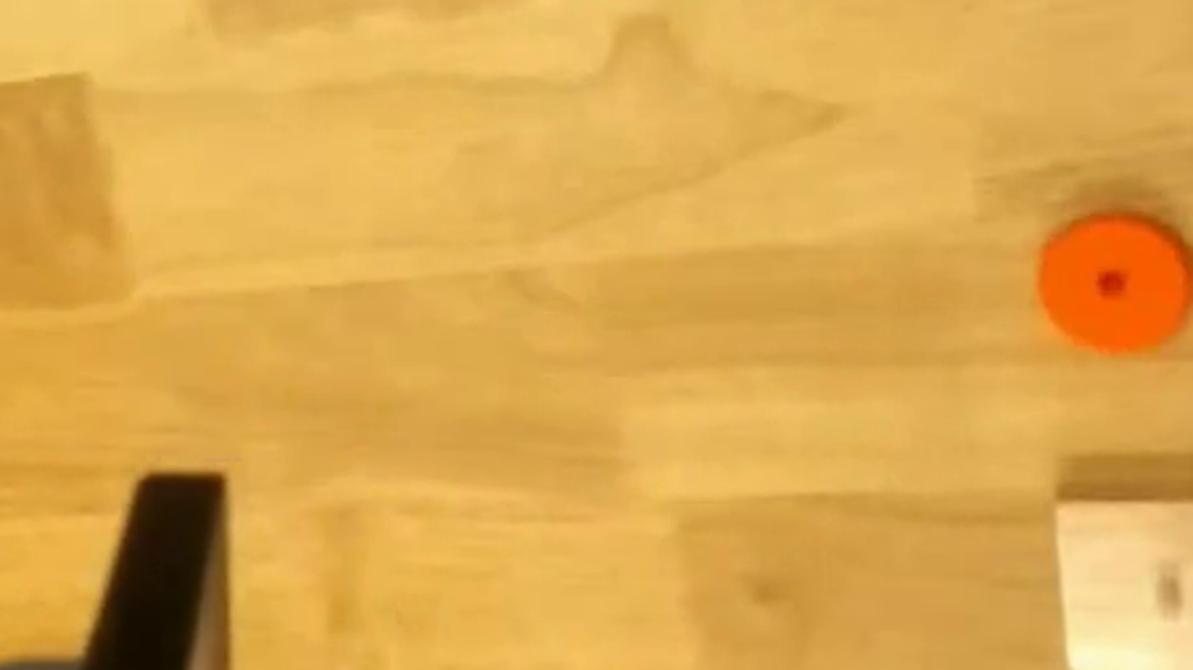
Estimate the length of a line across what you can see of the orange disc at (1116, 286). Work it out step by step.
Real size ≈ 3.7 cm
Opposite edges: (1116, 214), (1116, 352)
Size in pixels = 352 − 214 = 138 px
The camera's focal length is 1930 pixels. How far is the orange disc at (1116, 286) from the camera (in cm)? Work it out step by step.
Depth = focal length × real size / size in pixels = 1930 × 3.7 / 138 = 51.7 cm
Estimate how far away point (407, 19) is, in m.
0.56
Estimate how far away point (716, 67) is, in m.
0.54
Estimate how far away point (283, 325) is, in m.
0.62
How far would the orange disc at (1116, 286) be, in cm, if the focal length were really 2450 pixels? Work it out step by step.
Depth = focal length × real size / size in pixels = 2450 × 3.7 / 138 = 65.7 cm
